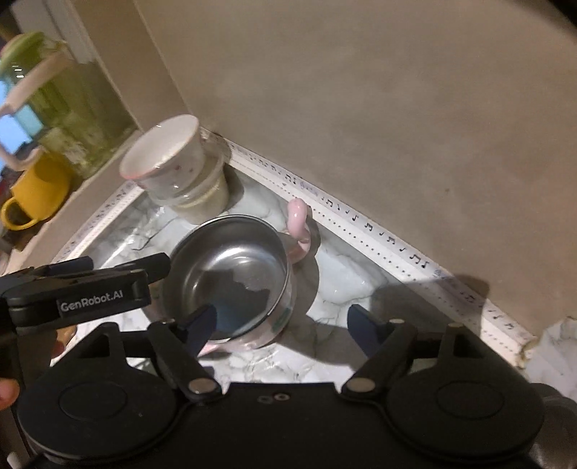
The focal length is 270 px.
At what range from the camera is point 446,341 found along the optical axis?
0.072 meters

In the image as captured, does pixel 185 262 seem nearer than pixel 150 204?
Yes

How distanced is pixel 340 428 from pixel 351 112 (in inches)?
6.29

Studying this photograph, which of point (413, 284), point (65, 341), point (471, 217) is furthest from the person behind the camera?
point (65, 341)

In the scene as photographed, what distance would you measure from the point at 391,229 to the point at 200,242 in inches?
7.13

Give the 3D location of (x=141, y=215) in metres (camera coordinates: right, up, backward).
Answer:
(-0.225, 0.048, -0.387)

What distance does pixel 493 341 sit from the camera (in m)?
0.153

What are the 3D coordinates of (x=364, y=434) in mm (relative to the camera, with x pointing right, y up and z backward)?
(16, -37, -42)

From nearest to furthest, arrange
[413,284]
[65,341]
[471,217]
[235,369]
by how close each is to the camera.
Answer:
[471,217] < [413,284] < [235,369] < [65,341]

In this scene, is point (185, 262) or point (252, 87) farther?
point (185, 262)

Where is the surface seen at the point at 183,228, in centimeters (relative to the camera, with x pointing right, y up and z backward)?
(-14.3, 2.5, -37.1)

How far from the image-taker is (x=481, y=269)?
0.146 metres

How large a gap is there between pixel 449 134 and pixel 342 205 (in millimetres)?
140

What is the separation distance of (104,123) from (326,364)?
1.361 feet

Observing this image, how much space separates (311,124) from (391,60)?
95 mm

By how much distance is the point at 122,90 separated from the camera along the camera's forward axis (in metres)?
0.269

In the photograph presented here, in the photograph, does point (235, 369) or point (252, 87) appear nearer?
point (252, 87)

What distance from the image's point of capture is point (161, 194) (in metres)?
0.295

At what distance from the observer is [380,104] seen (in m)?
0.125

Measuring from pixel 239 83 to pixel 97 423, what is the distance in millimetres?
253

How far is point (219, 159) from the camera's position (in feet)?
1.055

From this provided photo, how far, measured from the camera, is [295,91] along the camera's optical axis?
0.169m

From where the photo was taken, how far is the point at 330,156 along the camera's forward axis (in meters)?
0.200
